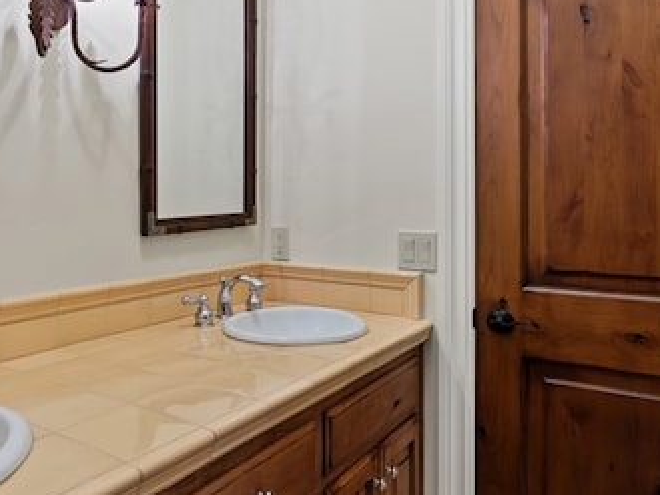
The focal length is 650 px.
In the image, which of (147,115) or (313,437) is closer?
(313,437)

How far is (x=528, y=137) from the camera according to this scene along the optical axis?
1.80 m

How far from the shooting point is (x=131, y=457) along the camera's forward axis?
2.89 feet

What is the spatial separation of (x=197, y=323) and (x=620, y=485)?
1.11 m

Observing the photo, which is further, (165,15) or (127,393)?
(165,15)

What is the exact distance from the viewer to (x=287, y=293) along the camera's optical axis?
2129mm

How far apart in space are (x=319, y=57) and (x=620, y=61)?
808mm

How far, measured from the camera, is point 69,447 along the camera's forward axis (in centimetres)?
90

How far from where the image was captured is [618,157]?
1.72m

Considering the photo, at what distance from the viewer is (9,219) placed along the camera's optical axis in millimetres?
1296

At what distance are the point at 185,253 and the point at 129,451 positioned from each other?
3.23 ft

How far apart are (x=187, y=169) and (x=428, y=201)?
689 millimetres

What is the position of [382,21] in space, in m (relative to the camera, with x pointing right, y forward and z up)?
(0.15, 1.92, 0.67)

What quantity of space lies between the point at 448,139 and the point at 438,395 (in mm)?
720

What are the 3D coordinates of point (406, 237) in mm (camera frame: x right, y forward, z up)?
(206, 1941, 33)

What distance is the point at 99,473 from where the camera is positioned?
0.82 m

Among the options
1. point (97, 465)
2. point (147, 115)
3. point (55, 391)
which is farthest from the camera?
point (147, 115)

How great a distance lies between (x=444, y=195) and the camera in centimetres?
188

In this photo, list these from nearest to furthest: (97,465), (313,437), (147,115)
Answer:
1. (97,465)
2. (313,437)
3. (147,115)

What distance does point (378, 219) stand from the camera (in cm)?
199

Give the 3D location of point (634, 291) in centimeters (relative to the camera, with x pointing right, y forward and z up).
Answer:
(71, 174, -10)

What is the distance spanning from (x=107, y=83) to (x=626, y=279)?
136cm
